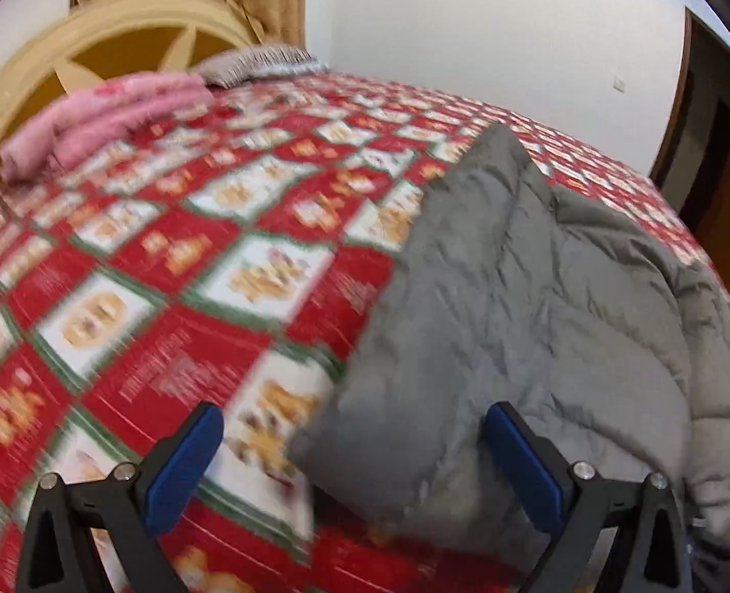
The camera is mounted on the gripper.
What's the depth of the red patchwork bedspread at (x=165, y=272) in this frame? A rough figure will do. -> approx. 20 cm
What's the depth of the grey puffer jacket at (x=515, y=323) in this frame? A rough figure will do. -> approx. 14 cm
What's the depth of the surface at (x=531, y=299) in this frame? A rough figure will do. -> approx. 16 cm
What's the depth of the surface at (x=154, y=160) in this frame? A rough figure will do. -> approx. 36 cm
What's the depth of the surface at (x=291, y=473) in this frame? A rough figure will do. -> approx. 12 cm
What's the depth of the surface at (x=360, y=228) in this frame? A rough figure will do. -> approx. 26 cm
